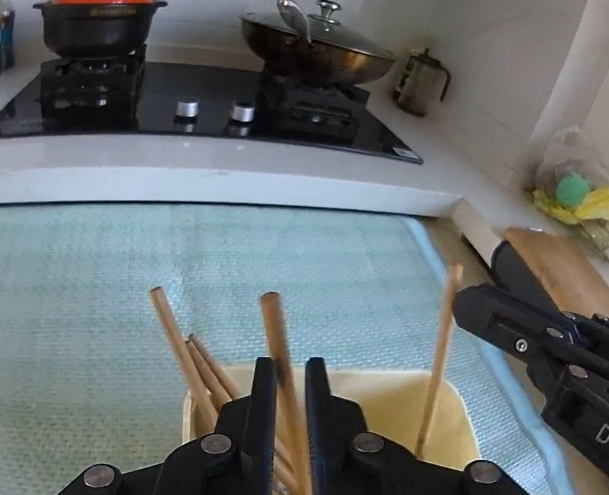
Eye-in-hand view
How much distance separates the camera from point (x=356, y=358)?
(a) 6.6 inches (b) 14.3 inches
b
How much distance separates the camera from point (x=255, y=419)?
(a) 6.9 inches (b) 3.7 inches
b
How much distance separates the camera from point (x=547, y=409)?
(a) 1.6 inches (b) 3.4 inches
b
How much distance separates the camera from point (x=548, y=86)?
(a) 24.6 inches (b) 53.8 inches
a
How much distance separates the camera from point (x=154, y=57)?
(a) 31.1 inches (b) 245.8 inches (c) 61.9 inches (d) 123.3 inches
a
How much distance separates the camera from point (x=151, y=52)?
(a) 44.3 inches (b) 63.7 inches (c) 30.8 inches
c
